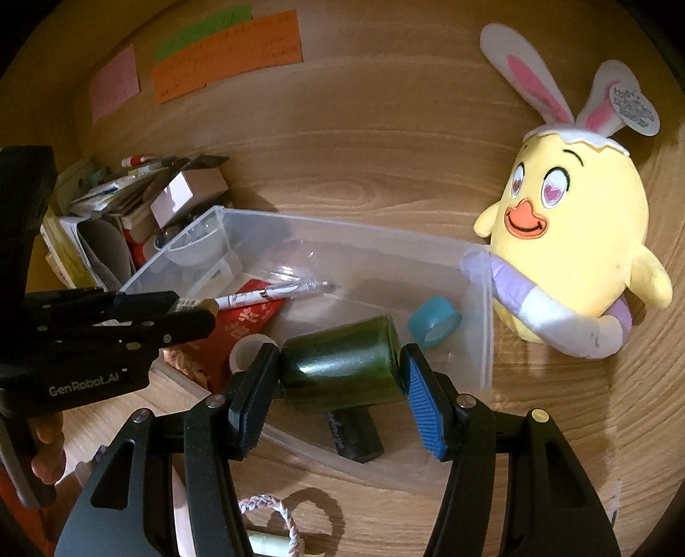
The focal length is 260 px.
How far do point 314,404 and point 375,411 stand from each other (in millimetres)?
73

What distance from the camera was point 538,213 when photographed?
0.439ft

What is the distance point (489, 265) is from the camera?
160 millimetres

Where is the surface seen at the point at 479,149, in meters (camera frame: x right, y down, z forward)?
(0.142, -0.135, 0.211)

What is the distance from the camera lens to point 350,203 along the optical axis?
0.952 ft

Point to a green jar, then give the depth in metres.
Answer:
(343, 364), 0.106 metres

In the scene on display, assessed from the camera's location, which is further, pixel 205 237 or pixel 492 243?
pixel 205 237

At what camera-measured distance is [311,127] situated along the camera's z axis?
238 millimetres

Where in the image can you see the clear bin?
(482, 300)

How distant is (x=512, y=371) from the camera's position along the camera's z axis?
0.17 metres

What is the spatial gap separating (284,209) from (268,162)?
2.48 inches

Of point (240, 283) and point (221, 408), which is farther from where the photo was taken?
point (240, 283)

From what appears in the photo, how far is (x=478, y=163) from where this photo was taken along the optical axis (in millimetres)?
221

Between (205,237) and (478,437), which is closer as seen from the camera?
(478,437)

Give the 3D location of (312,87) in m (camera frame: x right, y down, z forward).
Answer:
(-0.025, -0.194, 0.207)

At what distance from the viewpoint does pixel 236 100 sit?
0.22m

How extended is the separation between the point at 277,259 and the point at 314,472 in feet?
0.65

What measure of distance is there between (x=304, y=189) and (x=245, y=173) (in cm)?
7.7

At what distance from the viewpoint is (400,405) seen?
6.60 inches
